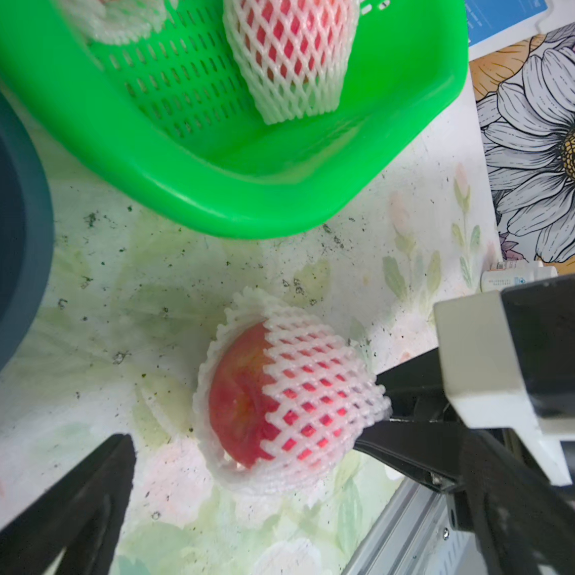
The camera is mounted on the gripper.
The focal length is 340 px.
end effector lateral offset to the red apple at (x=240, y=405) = 26 millimeters to the left.
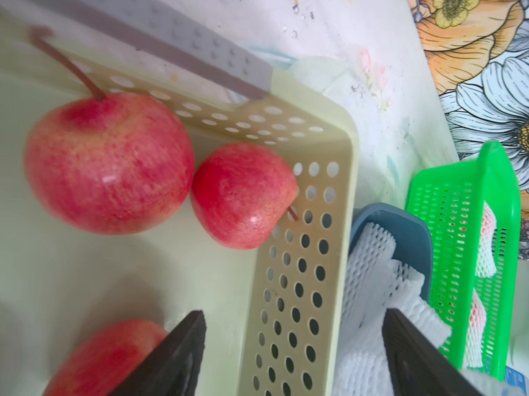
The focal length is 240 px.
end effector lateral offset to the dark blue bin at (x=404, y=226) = 113 millimeters to the right.
